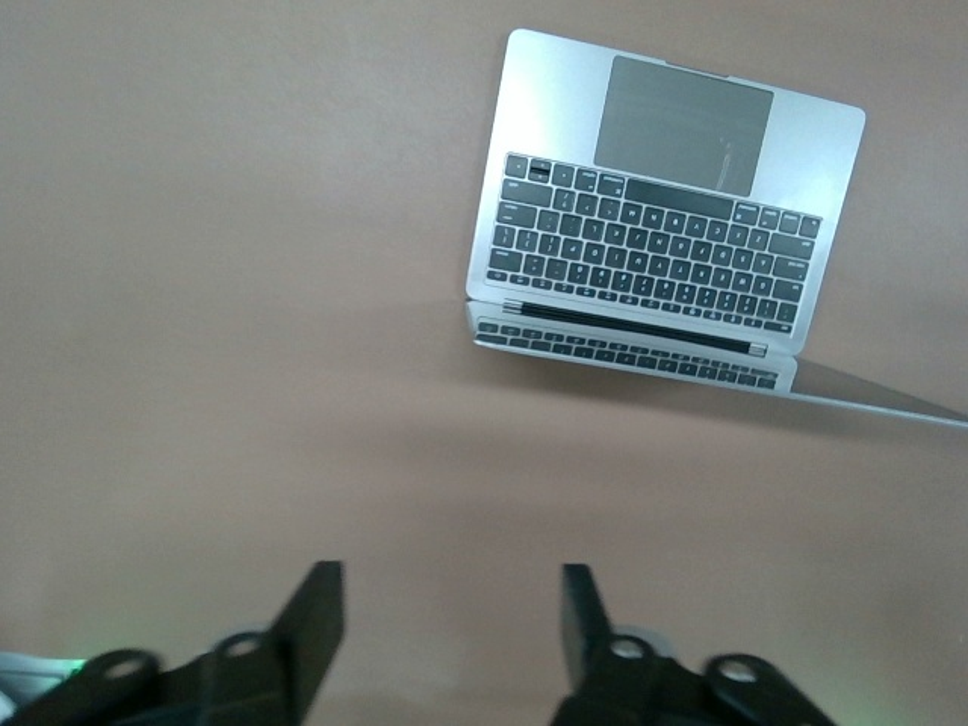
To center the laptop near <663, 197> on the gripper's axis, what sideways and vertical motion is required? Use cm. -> Adjust 15.2 cm to the right and 17.5 cm up.
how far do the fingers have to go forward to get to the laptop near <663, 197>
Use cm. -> 33.0 cm.
